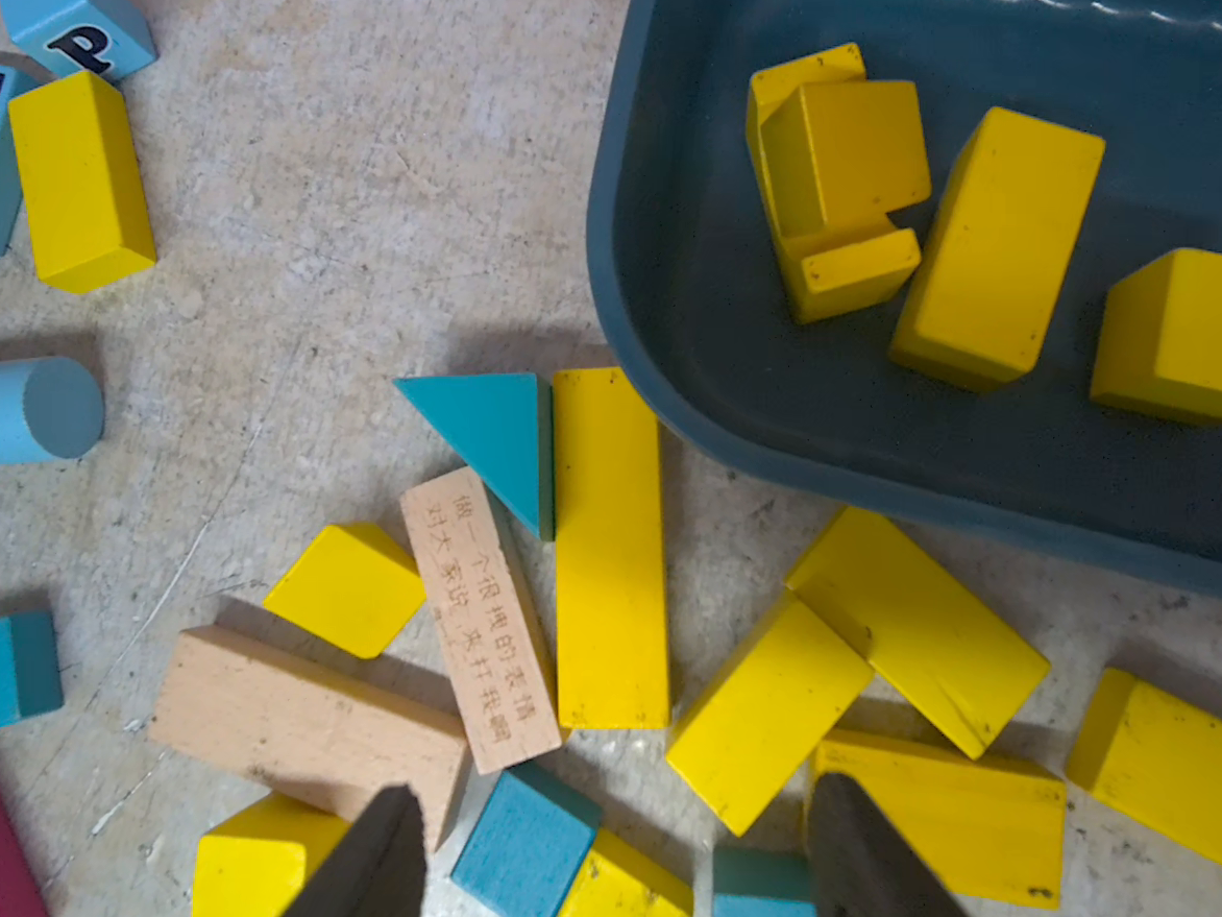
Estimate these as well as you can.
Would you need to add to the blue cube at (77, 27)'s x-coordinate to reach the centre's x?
Yes
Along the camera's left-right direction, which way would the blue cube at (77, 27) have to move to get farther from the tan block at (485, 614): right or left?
Left
